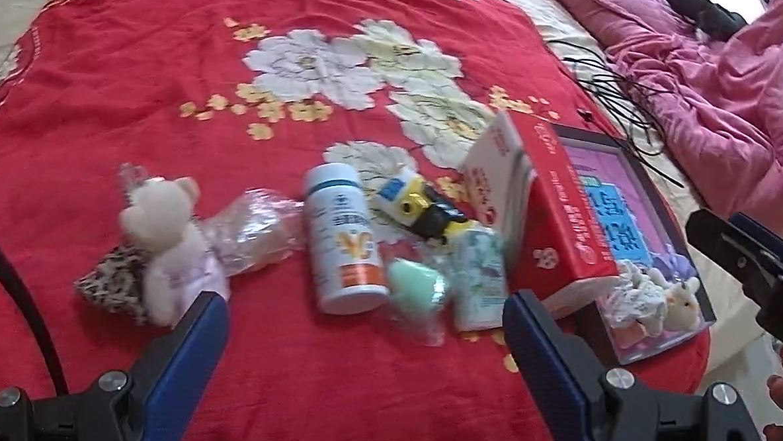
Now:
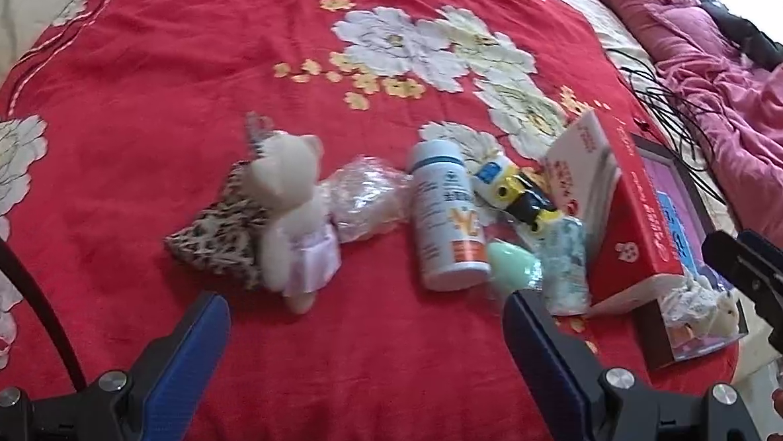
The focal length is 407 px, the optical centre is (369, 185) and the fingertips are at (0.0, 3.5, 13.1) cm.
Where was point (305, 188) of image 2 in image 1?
[174, 231]
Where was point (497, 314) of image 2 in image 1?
[406, 332]
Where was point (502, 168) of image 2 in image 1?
[405, 183]
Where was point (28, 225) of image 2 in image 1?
out of view
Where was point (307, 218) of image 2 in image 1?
[183, 257]
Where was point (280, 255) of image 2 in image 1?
[161, 293]
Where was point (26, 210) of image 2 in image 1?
out of view
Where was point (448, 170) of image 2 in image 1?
[338, 194]
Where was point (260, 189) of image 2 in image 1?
[132, 235]
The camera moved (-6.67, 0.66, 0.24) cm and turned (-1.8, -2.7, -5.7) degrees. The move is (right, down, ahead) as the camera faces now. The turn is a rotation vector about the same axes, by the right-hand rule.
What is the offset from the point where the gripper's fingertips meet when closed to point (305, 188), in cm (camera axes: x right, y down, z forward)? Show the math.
In image 1: (174, 231)
Lens distortion: too large to triangulate
Estimated depth ≈ 21.6 cm
Right of the camera = (x − centre x) × depth ÷ focal length = (305 − 369) × 21.6 ÷ 407 = -3.4 cm
Down from the camera = (y − centre y) × depth ÷ focal length = (188 − 185) × 21.6 ÷ 407 = 0.2 cm
Offset = (right, down, depth) − fingertips = (-3.4, 0.2, 21.6) − (0.0, 3.5, 13.1) = (-3.4, -3.3, 8.5) cm
Between the fingers? no
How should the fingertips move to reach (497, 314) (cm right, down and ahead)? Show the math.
In image 1: (406, 332)
Lens distortion: too large to triangulate
Estimated depth ≈ 27.7 cm
Right of the camera ≈ 9.4 cm
Down from the camera ≈ 9.4 cm
Offset = (right, down, depth) − fingertips = (9.4, 9.4, 27.7) − (0.0, 3.5, 13.1) = (9.4, 5.9, 14.6) cm
Between the fingers? no
